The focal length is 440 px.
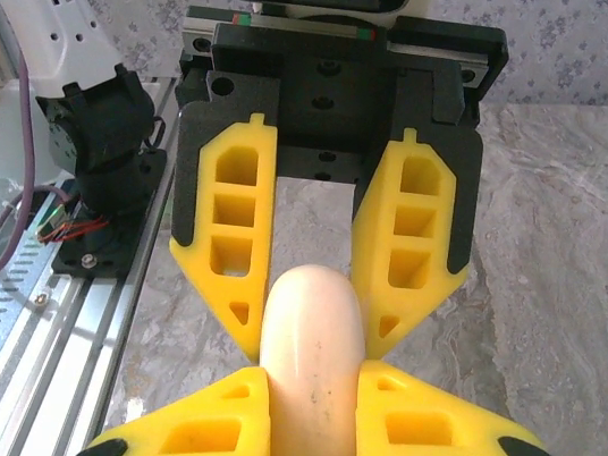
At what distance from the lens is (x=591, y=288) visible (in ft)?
1.400

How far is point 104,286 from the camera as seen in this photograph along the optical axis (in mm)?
408

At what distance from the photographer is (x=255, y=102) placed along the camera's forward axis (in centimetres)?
12.0

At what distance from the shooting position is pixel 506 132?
632mm

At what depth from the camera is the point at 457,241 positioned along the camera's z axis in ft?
0.383

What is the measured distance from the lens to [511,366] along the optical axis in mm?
363

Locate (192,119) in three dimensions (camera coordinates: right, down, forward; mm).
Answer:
(-29, -29, 116)

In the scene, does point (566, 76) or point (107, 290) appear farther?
point (566, 76)

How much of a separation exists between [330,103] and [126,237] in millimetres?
356

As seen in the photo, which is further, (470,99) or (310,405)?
(470,99)

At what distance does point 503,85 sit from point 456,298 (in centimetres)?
48.3

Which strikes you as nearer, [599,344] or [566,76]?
[599,344]

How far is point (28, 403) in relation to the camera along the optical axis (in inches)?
12.87

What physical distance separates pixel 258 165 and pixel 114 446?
0.072 metres

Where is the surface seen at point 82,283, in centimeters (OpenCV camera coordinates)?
(-20.5, 5.1, 40.9)

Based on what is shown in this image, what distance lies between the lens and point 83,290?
0.404 meters

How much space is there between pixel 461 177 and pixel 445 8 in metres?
0.634

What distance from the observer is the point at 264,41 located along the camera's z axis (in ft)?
0.410

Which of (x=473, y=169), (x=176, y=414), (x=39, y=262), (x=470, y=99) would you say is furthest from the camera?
(x=39, y=262)

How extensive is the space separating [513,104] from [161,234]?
57.1 centimetres

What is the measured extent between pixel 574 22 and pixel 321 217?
0.528 metres

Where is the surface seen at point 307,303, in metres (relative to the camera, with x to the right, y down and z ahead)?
(0.001, 0.015, 0.091)

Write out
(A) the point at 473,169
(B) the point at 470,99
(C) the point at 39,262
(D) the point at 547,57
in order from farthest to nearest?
(D) the point at 547,57, (C) the point at 39,262, (B) the point at 470,99, (A) the point at 473,169
